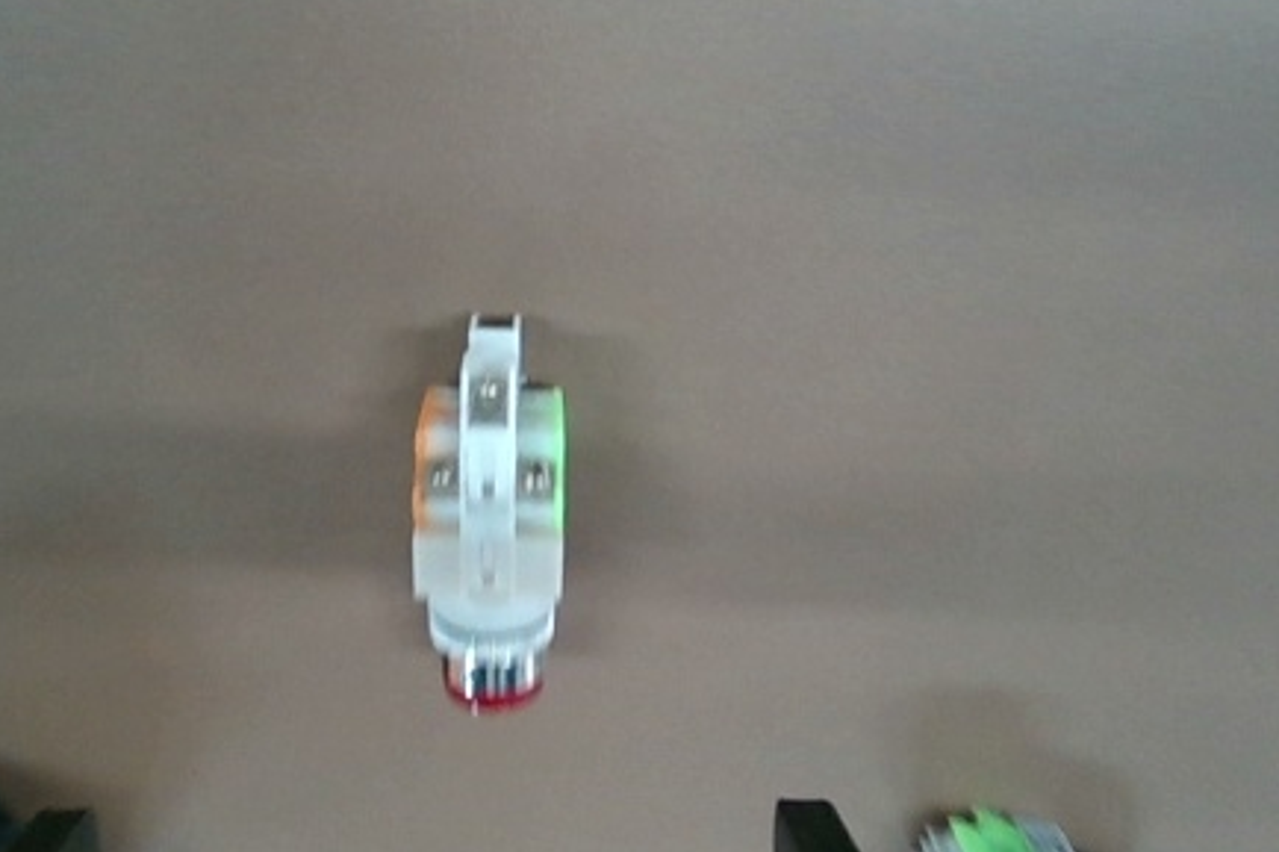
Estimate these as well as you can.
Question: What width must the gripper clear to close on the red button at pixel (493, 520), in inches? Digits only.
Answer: 1.2

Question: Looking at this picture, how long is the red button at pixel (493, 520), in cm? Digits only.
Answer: 8.5

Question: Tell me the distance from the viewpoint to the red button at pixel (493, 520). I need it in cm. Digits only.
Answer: 22.3

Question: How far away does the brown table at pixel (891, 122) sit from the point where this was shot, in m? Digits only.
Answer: 0.226

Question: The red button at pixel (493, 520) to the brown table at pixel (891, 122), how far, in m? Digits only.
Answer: 0.111

